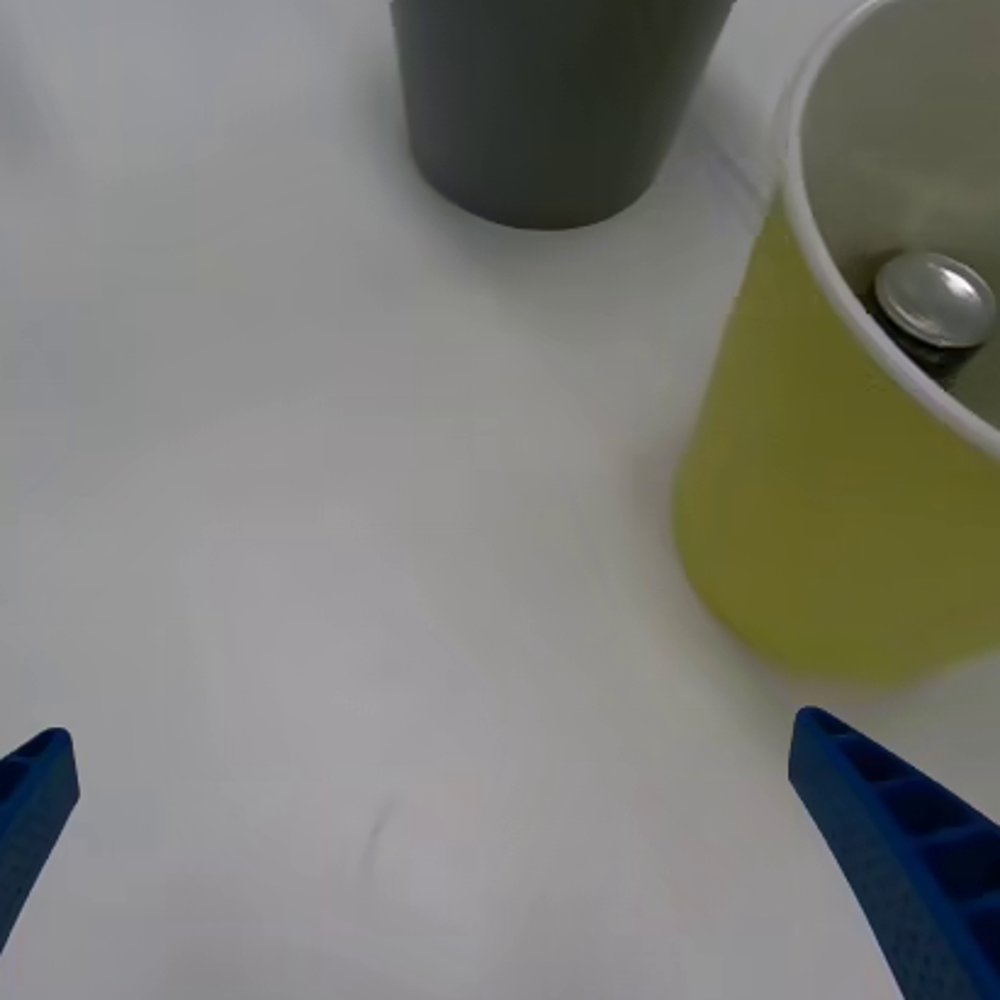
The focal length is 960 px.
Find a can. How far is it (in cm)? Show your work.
Pixel: (933, 300)
Opposite edges: (888, 260), (977, 349)
Span in the image = √((977 − 888)² + (349 − 260)²) = 126 px
Physical span ≈ 5.2 cm
Distance from the camera = focal length × physical span / span in the image = 960 × 5.2 / 126 = 39.6 cm
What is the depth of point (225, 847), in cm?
38.5
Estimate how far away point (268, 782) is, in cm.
39.8
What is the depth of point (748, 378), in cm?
32.2
